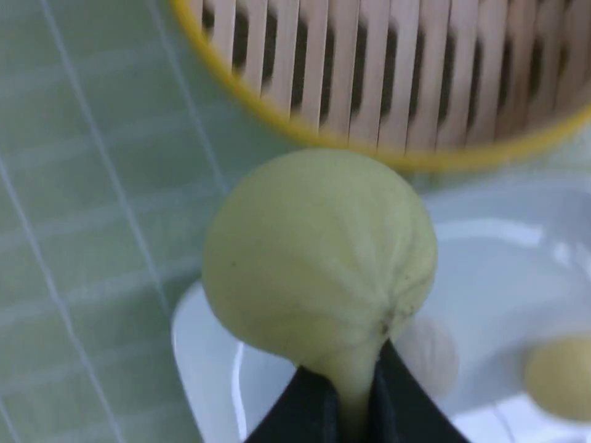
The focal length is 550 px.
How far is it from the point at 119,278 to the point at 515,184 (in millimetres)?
203

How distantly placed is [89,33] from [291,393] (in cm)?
23.4

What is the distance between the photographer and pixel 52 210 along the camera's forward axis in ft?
0.901

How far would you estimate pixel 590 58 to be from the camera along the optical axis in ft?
0.872

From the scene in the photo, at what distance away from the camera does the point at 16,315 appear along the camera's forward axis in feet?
0.915

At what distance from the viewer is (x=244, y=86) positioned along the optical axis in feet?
0.810

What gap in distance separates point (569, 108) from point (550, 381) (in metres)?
0.130

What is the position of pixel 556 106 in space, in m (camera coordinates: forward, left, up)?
(0.267, -0.127, 0.056)

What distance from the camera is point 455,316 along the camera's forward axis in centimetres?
28.4

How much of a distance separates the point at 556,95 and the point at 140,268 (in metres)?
0.221

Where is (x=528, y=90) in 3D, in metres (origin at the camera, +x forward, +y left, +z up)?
(0.267, -0.113, 0.064)

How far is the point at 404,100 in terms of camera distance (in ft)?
0.869

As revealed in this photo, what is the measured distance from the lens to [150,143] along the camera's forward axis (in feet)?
0.899

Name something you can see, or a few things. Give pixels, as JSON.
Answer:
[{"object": "bun", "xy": [320, 259]}]

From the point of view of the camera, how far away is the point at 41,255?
27.6 cm
